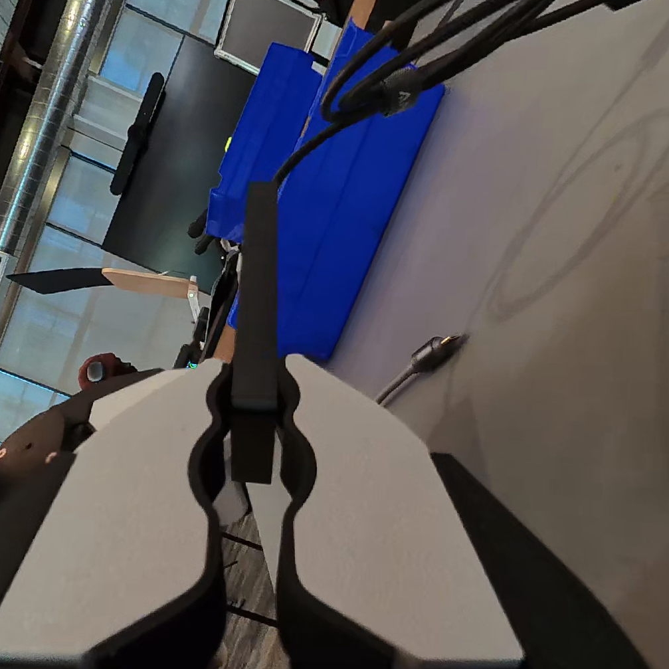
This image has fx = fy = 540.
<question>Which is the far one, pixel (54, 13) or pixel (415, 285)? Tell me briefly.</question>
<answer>Pixel (54, 13) is further away.</answer>
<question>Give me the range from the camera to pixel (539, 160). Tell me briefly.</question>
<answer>11.2 inches.</answer>
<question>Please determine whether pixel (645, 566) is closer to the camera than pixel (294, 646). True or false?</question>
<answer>False.</answer>
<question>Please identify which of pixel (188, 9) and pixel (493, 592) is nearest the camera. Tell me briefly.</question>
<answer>That's pixel (493, 592).</answer>
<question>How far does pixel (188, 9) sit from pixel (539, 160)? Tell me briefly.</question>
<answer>Somewhere around 235.7 inches.</answer>
